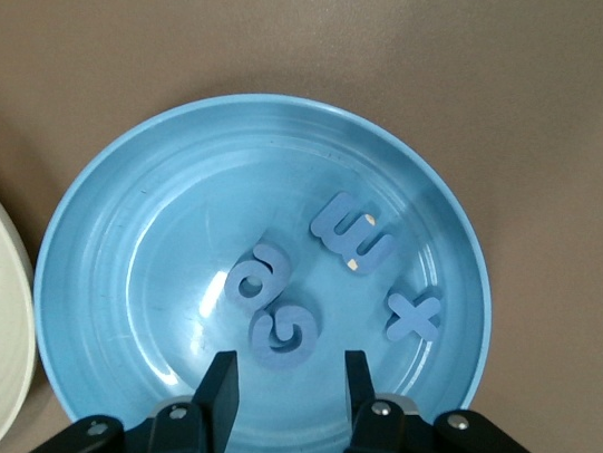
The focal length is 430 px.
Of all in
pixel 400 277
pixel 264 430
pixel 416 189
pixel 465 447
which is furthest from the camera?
pixel 264 430

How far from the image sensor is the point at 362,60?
0.618 ft

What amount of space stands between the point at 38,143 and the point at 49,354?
3.79 inches

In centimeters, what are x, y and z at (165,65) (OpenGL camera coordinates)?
(-6.1, 7.2, -19.3)

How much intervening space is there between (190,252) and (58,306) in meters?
0.06

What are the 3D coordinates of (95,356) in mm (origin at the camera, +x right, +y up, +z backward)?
(-99, -62, -211)

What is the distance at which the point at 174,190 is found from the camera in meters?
0.20

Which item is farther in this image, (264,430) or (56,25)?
(264,430)

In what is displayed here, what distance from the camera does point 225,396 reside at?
14.2cm

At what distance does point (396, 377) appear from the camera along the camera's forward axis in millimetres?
214

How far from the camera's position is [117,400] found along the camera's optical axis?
21.6 centimetres

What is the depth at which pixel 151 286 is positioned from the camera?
0.696ft

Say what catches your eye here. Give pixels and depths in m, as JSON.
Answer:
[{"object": "blue plate", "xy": [138, 281], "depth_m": 0.211}]

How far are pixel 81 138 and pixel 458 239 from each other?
0.578 feet

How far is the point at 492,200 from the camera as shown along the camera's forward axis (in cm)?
19.9

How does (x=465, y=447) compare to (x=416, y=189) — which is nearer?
(x=465, y=447)

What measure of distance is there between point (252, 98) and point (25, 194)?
0.12m

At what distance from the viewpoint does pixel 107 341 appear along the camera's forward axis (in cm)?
21.4
